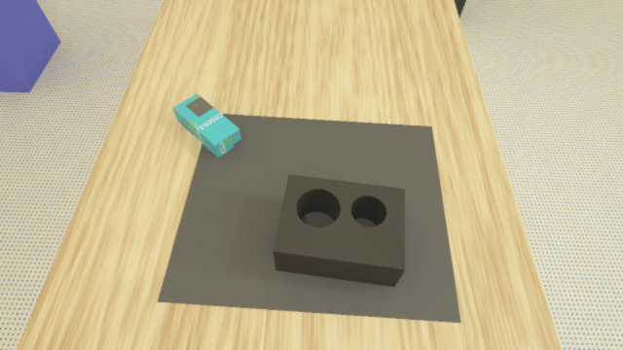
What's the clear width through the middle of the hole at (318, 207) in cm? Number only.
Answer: 4.5
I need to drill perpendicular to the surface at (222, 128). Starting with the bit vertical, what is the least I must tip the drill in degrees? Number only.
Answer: 0
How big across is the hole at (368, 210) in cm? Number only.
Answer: 3.6
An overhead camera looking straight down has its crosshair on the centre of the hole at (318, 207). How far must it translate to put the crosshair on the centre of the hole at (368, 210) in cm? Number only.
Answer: 5.1
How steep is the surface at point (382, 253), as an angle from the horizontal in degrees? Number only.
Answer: 0
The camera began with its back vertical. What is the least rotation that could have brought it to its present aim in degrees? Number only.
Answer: 56
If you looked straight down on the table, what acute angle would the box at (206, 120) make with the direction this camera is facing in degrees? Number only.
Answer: 47
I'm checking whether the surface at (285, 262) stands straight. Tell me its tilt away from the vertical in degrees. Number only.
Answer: 0
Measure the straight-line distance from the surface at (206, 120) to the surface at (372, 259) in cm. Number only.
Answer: 27.0
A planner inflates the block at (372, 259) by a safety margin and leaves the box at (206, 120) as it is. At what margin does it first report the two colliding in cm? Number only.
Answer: 10.5
